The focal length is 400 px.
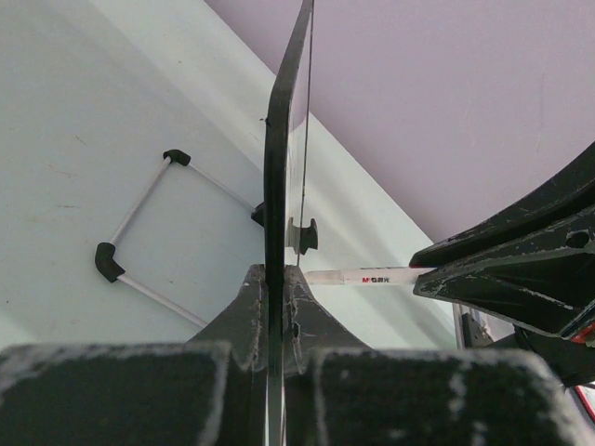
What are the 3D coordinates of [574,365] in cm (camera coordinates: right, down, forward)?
(31.2, 16.1, 45.8)

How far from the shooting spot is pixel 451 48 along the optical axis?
0.655 m

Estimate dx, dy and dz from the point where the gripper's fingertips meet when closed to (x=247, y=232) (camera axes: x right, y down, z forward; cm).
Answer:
(-4.0, -1.0, 22.5)

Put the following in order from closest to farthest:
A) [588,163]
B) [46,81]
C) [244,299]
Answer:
[244,299], [588,163], [46,81]

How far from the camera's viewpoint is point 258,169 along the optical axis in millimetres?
461

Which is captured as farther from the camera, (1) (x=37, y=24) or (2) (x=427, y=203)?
(2) (x=427, y=203)

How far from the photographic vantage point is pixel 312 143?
0.635m

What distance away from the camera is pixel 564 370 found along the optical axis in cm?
46.3

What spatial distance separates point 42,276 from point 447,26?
0.667 meters

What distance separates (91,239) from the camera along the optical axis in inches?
9.92

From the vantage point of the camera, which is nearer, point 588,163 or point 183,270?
point 588,163

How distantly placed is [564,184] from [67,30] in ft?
1.362

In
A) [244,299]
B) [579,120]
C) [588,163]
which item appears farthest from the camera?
[579,120]

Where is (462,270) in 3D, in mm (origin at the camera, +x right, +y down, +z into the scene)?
(87, 25, 215)

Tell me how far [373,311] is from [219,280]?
0.698 ft

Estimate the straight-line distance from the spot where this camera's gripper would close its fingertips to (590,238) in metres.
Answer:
0.142

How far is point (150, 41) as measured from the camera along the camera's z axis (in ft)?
1.509

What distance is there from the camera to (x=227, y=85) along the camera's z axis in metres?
0.537

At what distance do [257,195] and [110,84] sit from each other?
0.577 ft

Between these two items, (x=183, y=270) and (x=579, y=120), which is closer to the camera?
(x=183, y=270)

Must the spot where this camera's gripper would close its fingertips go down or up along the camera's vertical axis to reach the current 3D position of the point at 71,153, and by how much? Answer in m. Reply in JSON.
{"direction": "up", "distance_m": 0.069}

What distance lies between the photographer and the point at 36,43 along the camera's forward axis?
1.064ft

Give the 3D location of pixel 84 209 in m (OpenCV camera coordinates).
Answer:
(-0.143, -0.009, 0.261)

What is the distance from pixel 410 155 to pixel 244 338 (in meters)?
0.717

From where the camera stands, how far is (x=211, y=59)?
1.818ft

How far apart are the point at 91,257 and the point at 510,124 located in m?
0.682

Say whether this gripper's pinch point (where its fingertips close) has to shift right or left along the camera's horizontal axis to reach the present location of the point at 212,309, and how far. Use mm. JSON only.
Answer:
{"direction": "left", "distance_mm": 55}
